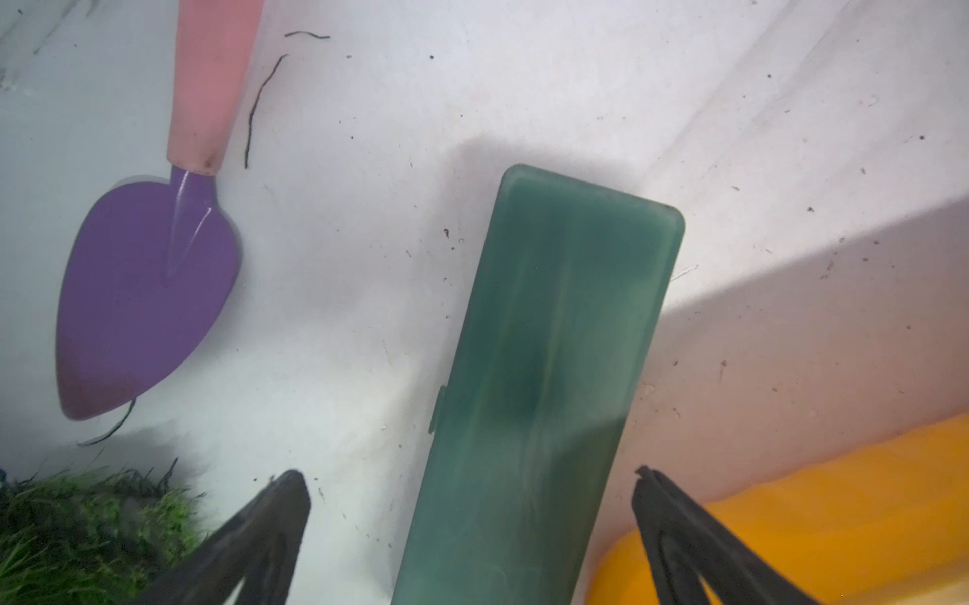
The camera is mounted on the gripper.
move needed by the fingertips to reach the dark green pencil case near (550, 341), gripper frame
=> 2.7 centimeters right, 1.8 centimeters up, 4.3 centimeters forward
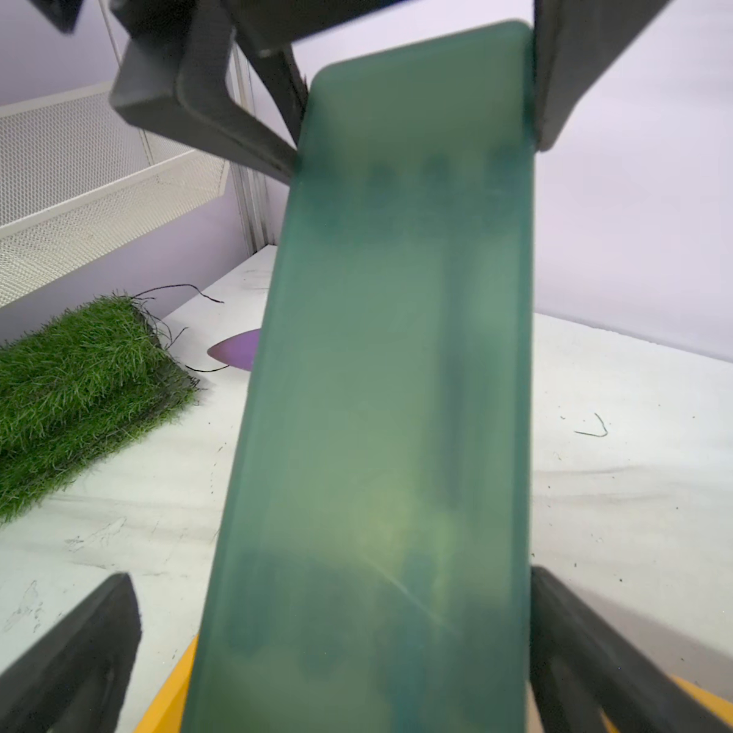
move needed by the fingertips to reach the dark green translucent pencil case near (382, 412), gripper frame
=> 1.3 centimeters right, 3.5 centimeters up, 1.7 centimeters forward
